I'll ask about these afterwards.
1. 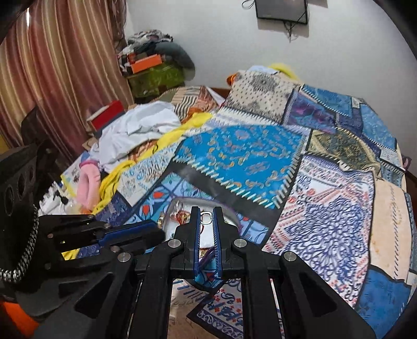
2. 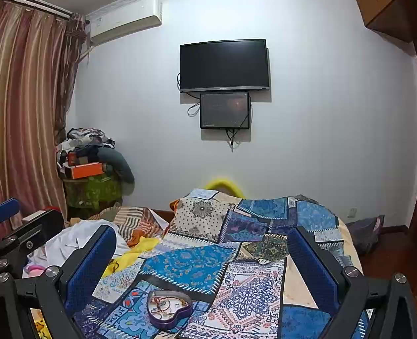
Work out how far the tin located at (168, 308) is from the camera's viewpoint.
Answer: 356mm.
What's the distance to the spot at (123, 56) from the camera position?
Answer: 1727mm.
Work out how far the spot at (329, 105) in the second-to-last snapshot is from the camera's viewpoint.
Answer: 468mm.
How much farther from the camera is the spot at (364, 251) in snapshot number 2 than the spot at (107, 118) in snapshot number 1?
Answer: 311mm.
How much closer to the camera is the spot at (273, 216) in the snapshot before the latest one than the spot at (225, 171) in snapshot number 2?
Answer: 1525mm.
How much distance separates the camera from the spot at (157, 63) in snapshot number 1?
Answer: 1169mm.
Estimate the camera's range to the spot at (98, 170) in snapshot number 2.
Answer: 1553mm.
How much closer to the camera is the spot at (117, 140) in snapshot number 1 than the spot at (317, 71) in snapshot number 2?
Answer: 746mm.
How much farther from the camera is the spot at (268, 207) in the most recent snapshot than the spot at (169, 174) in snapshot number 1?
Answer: 736mm.
